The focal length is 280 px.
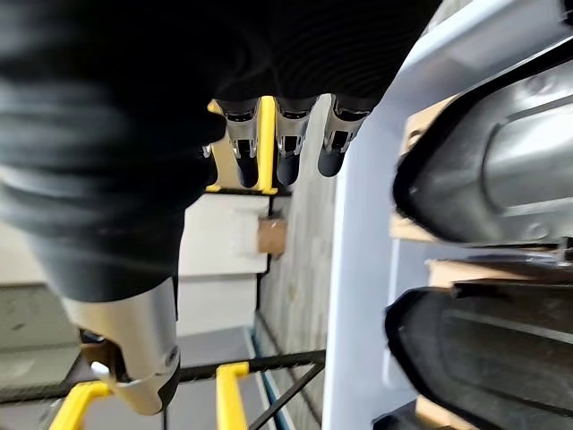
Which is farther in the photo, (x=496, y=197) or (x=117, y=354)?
(x=496, y=197)

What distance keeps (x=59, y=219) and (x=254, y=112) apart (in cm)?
9.4

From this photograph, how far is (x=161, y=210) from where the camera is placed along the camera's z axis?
6.1cm

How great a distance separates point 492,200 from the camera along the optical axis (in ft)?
0.77

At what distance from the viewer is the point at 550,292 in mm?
214

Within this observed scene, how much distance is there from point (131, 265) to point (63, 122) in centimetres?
3.1

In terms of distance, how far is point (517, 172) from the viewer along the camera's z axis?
0.22m

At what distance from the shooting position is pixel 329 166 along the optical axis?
0.16 m

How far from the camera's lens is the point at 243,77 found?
6.5 cm

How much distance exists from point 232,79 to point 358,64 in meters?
0.03

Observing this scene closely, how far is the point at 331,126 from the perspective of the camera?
0.13 metres

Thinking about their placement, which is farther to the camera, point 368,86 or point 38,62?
point 368,86

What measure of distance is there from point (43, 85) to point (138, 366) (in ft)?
0.22

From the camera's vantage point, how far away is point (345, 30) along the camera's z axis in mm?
61

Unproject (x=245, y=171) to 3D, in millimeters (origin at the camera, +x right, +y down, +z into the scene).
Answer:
(-17, -37, 181)

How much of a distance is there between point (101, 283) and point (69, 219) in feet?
0.05

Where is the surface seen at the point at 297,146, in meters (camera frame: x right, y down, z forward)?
(0.014, -0.045, 0.155)

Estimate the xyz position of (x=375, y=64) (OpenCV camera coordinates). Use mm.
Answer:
(26, -42, 73)

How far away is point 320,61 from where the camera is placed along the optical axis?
7.0 cm

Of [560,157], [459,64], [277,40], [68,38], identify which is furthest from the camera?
[459,64]

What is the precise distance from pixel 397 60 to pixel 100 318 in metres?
0.10

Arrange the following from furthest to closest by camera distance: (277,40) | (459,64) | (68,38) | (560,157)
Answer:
(459,64) → (560,157) → (277,40) → (68,38)
